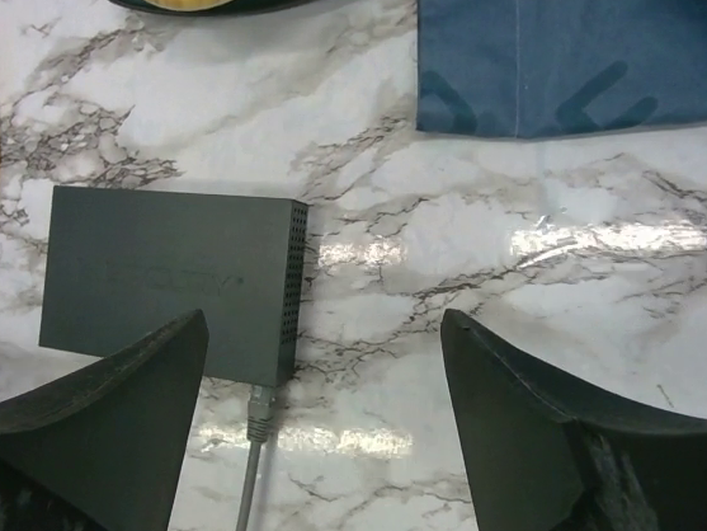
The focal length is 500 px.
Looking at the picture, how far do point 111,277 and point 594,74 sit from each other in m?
0.276

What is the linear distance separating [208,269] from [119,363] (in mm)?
170

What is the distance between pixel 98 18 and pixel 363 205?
22.3cm

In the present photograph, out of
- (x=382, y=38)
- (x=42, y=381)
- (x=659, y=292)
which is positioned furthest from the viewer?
(x=42, y=381)

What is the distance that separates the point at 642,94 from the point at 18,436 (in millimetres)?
261

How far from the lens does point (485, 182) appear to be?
25.8 cm

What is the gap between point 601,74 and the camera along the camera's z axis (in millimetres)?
233

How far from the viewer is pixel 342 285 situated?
0.276m

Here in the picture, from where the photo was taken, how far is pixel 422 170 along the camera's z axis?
0.873ft

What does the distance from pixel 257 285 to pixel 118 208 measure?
98 mm

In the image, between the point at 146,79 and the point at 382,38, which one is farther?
the point at 146,79

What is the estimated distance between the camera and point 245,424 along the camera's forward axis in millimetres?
289

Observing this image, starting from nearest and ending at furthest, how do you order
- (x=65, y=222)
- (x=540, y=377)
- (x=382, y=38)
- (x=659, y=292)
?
(x=540, y=377) → (x=659, y=292) → (x=382, y=38) → (x=65, y=222)

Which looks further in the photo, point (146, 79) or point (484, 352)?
point (146, 79)

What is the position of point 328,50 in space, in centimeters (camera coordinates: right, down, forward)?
(-1.4, -12.2, 28.0)

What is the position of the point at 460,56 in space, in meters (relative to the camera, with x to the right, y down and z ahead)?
(0.054, -0.107, 0.253)

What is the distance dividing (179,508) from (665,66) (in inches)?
13.82

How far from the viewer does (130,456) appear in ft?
0.314

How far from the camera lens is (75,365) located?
32.0 cm

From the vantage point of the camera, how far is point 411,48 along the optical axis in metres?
0.268

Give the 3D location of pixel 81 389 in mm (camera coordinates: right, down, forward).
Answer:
(-49, 22, 88)

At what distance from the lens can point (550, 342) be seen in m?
0.249

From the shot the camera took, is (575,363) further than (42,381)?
No
